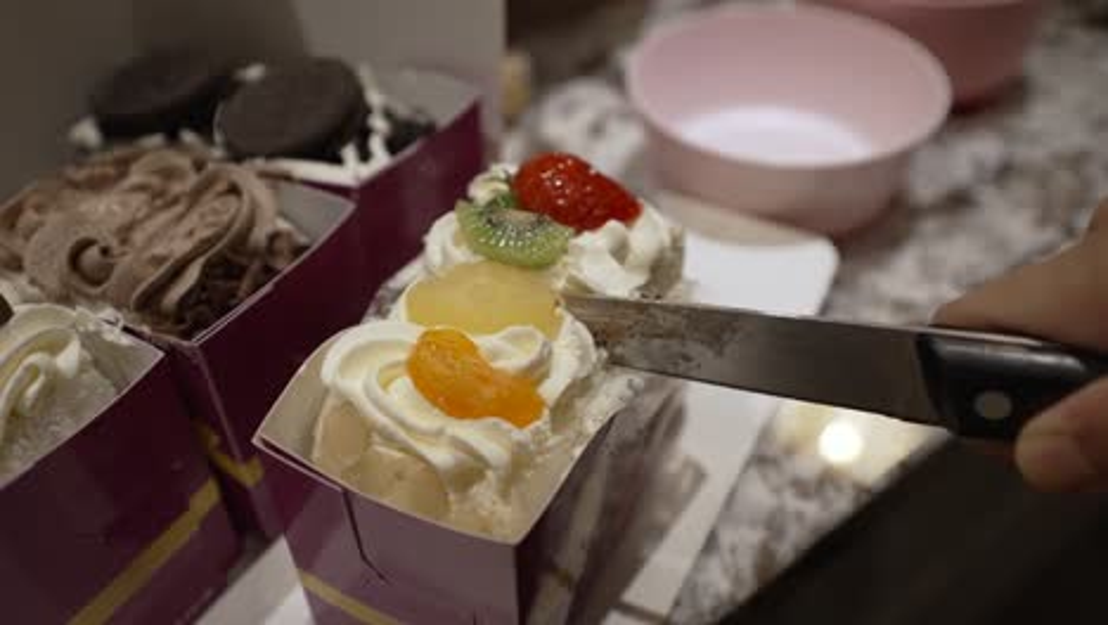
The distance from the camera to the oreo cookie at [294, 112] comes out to 16.3 inches.
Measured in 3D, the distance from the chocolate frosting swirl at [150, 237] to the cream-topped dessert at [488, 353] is 3.8 inches.
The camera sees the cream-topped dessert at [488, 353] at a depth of 13.1 inches.
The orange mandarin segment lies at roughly 12.8 inches from the camera.
